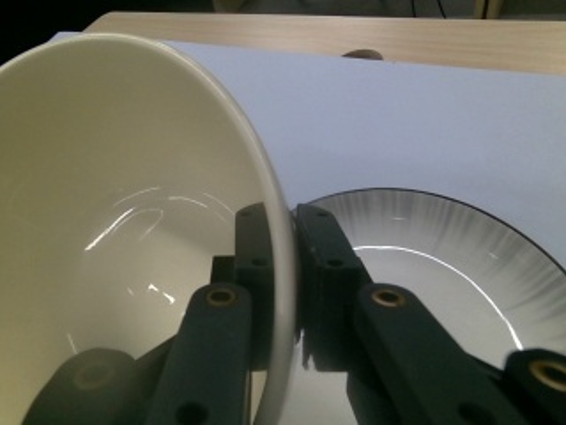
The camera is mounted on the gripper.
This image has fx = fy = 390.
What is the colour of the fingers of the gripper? Black or dark grey
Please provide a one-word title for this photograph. Tableware
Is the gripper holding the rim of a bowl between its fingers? Yes, it is.
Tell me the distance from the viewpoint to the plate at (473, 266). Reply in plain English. Roughly 218 millimeters.
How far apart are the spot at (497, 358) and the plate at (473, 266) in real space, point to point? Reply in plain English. Estimated: 47 millimeters.
